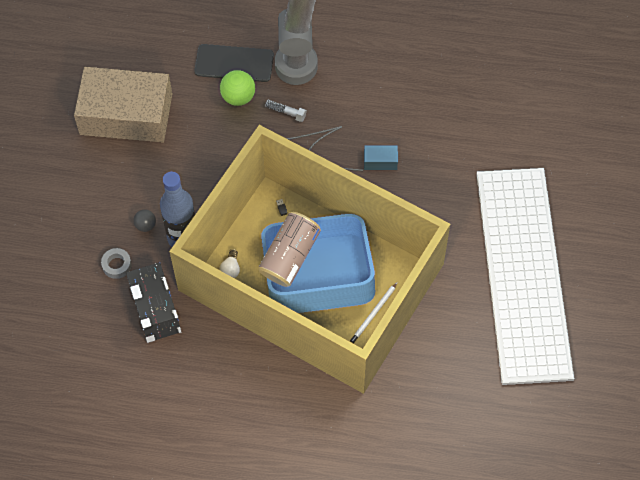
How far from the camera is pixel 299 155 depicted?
271.4cm

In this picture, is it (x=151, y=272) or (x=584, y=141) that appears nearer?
(x=151, y=272)

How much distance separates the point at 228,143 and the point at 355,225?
0.319 m

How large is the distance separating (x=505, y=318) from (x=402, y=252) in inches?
9.17

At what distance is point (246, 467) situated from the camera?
8.611 ft

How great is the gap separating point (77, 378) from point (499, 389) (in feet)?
2.511

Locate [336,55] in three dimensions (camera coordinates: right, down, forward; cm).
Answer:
(3.3, -37.2, 299.9)

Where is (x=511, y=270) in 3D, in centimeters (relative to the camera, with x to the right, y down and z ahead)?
(35.7, 5.7, 277.0)

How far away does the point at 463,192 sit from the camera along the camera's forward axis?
2861 millimetres

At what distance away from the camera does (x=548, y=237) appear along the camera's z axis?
2799 millimetres

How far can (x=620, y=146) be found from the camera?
2.904m

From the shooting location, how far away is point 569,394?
8.795ft

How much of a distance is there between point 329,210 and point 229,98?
301mm

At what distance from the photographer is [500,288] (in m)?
2.754

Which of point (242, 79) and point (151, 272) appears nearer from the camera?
point (151, 272)

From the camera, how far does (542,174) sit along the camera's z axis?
9.389ft

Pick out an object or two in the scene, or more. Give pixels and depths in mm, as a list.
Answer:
- can (289,249): 2626 mm
